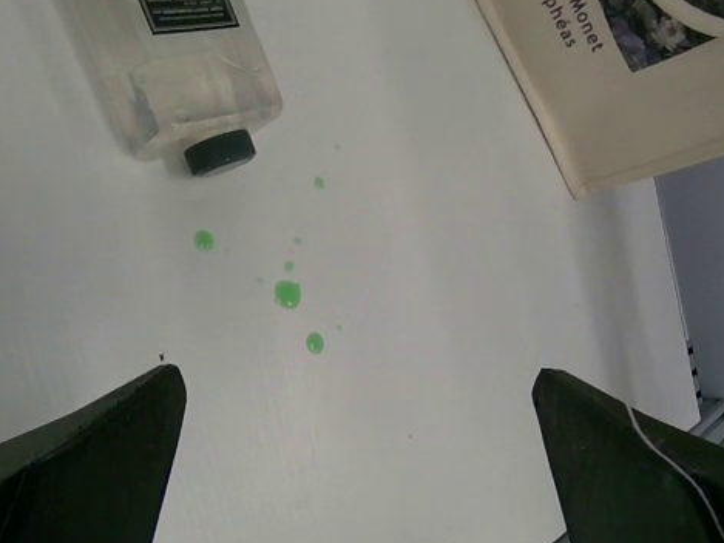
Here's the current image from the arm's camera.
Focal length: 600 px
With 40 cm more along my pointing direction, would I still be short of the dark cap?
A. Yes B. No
B

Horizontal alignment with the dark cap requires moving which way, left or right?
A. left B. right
A

